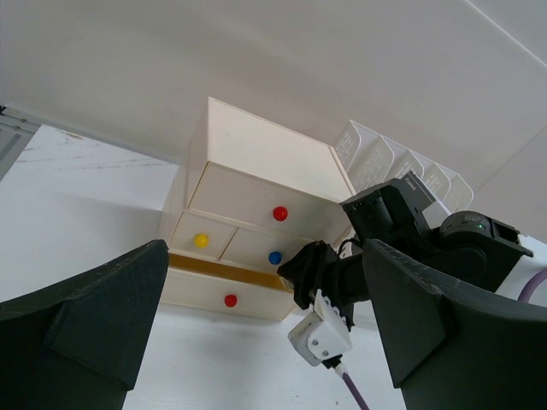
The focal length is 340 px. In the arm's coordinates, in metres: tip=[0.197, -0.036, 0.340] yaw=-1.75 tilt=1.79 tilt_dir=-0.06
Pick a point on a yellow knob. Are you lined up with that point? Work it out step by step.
Yellow knob: pixel (202, 239)
Spot straight below the gripper: below the image
Gap right in the image ≈ 0.008 m
Gap up in the image ≈ 0.221 m
Image right, in the arm's axes = (cos(yaw), sin(yaw)) = (cos(-1.75), sin(-1.75)) = (-0.178, -0.984)
Image up, in the arm's axes = (-sin(yaw), cos(yaw)) = (0.984, -0.178)
Move = gap right × image right + gap up × image up = 0.008 × (-0.178, -0.984) + 0.221 × (0.984, -0.178) = (0.216, -0.047) m
Goal = tip + move = (0.197, -0.036) + (0.216, -0.047) = (0.413, -0.083) m
Length of the move = √(0.216² + (-0.047)²) = 0.221 m
Lined up (within 0.02 m)? 0.221 ≥ 0.02, so no
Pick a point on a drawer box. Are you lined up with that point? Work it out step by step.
Drawer box: pixel (249, 249)
Spot straight below the gripper: below the image
Gap right in the image ≈ 0.078 m
Gap up in the image ≈ 0.239 m
Image right, in the arm's axes = (cos(yaw), sin(yaw)) = (cos(-1.75), sin(-1.75)) = (-0.178, -0.984)
Image up, in the arm's axes = (-sin(yaw), cos(yaw)) = (0.984, -0.178)
Move = gap right × image right + gap up × image up = 0.078 × (-0.178, -0.984) + 0.239 × (0.984, -0.178) = (0.221, -0.119) m
Goal = tip + move = (0.197, -0.036) + (0.221, -0.119) = (0.418, -0.155) m
Length of the move = √(0.221² + (-0.119)²) = 0.251 m
Lined up (within 0.02 m)? 0.251 ≥ 0.02, so no
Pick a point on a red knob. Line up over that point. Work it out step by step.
Red knob: pixel (279, 213)
Spot straight below the gripper: below the image
Gap right in the image ≈ 0.083 m
Gap up in the image ≈ 0.232 m
Image right, in the arm's axes = (cos(yaw), sin(yaw)) = (cos(-1.75), sin(-1.75)) = (-0.178, -0.984)
Image up, in the arm's axes = (-sin(yaw), cos(yaw)) = (0.984, -0.178)
Move = gap right × image right + gap up × image up = 0.083 × (-0.178, -0.984) + 0.232 × (0.984, -0.178) = (0.214, -0.123) m
Goal = tip + move = (0.197, -0.036) + (0.214, -0.123) = (0.411, -0.159) m
Length of the move = √(0.214² + (-0.123)²) = 0.247 m
Lined up before moving (within 0.02 m)? 0.247 ≥ 0.02, so no
